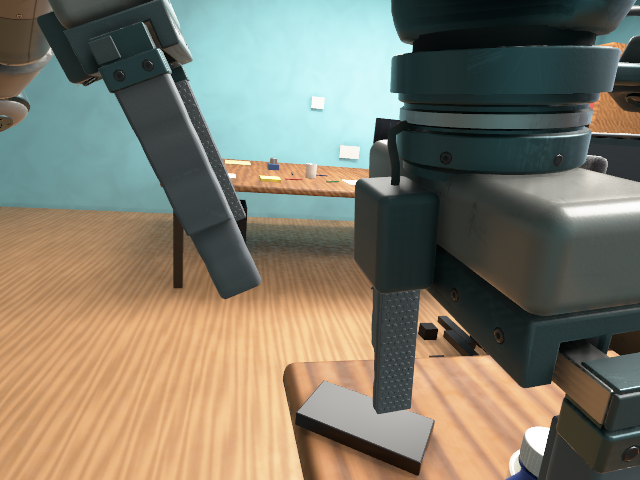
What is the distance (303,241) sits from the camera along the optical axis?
425.6 centimetres

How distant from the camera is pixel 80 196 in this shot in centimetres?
467.7

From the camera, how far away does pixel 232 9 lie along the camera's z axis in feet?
14.720

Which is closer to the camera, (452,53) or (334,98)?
(452,53)

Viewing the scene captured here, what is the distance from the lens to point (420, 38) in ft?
0.439

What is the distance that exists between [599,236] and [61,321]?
8.674 ft

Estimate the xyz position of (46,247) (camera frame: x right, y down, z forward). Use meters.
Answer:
(-2.223, 0.061, 3.383)

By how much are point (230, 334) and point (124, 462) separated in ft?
3.061

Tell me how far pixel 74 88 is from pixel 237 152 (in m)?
1.786

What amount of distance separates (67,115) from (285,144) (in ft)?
7.712

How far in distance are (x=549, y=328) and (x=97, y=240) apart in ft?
13.490

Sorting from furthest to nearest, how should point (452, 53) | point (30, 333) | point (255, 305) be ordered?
point (255, 305)
point (30, 333)
point (452, 53)

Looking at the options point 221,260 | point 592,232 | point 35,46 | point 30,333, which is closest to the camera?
point 592,232

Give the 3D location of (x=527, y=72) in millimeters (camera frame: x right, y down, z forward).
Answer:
(55, -45, 111)

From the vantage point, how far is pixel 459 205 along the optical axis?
127mm

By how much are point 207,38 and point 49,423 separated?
4.139m

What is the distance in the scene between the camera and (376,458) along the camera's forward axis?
1.699 ft

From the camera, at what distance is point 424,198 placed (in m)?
0.137

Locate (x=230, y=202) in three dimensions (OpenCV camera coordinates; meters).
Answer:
(-0.077, -0.032, 0.359)

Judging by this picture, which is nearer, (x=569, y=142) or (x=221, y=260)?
(x=569, y=142)

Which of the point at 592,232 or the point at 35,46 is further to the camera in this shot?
the point at 35,46

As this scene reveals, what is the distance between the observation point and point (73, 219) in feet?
14.064

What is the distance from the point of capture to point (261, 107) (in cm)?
482.0
